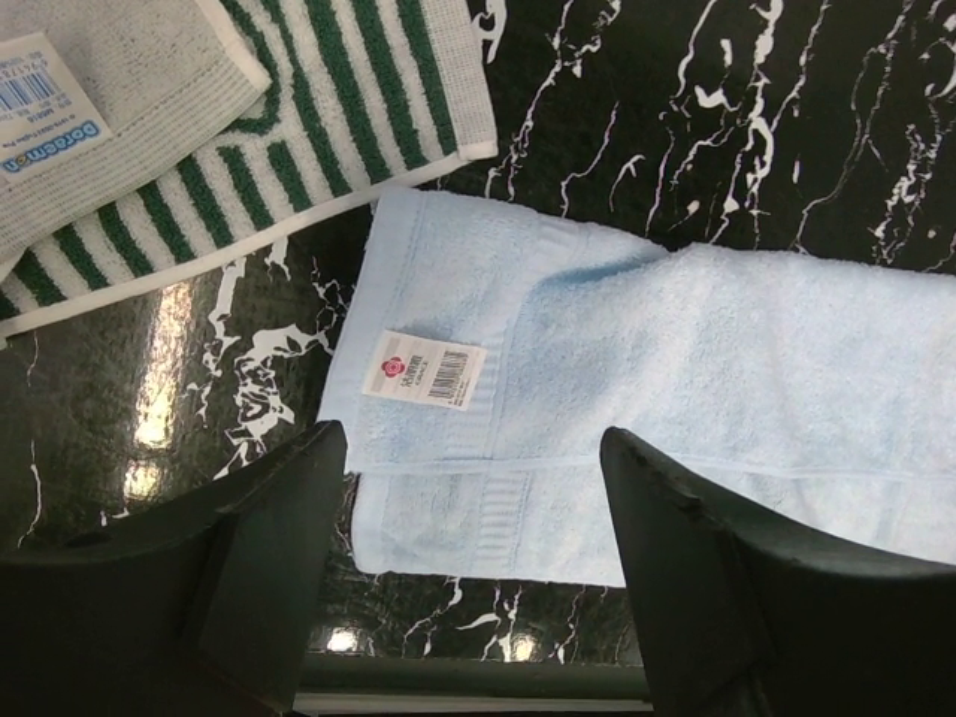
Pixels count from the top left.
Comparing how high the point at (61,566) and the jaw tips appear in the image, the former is lower.
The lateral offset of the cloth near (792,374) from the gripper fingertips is 0.16 m right.
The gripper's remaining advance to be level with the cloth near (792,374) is 0.11 m.
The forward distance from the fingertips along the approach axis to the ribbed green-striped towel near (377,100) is 0.14 m.
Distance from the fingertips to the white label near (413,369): 0.10 m.
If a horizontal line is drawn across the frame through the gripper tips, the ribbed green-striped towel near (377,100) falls above it.
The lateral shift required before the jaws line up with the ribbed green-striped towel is 0.04 m left.
